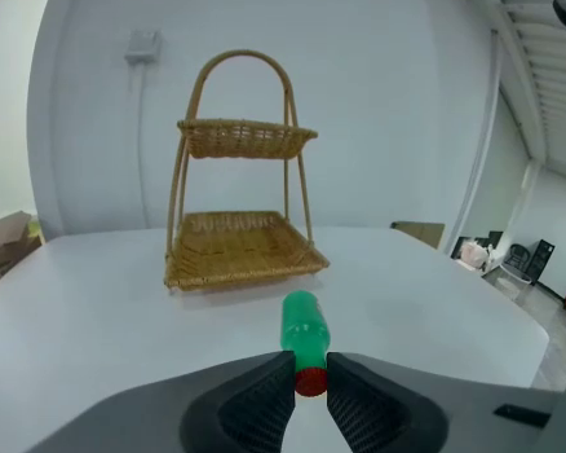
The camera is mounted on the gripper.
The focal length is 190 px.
the bare white wall at 410,122 camera distance (cm) ... 74.0
distance from camera to pixel 283,246 (cm) ... 38.2
range the bare white wall at 410,122 to pixel 332,365 (cm) ... 101.9
straight-line distance pixel 283,246 to pixel 303,87 (cm) ... 52.7
pixel 477,308 distance from viewpoint (cm) ... 25.1
pixel 330,196 z-depth (cm) ... 73.9
camera depth of pixel 303,87 (cm) ... 57.4
